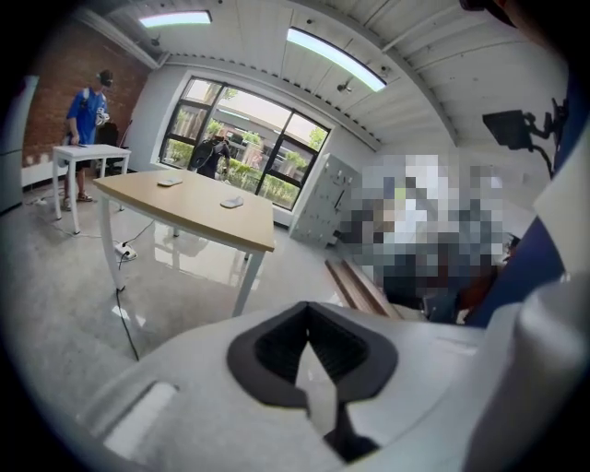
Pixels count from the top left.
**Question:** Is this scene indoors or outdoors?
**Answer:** Indoors

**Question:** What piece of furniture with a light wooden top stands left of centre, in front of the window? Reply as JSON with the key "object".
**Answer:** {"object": "table"}

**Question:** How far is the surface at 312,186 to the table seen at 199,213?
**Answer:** 7.2 feet

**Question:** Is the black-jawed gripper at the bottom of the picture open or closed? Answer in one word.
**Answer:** Open

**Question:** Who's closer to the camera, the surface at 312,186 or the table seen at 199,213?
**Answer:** the table seen at 199,213

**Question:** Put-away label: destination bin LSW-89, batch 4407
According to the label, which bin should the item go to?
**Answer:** Bin LSW-89

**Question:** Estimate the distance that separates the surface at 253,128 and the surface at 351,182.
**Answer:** 7.4 feet

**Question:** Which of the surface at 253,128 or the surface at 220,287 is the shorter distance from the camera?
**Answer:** the surface at 220,287

